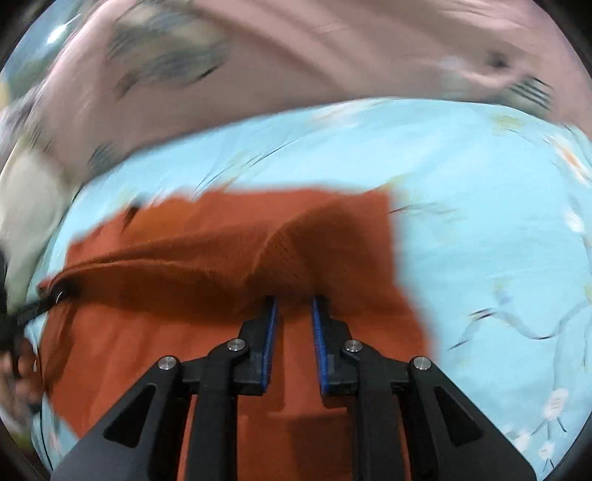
point (x=407, y=293) camera depth ... 0.133 m.
point (x=439, y=206) vs point (x=125, y=110) nearer ... Point (x=439, y=206).
distance to point (x=362, y=120) minus distance to point (x=299, y=203) ... 0.063 m.
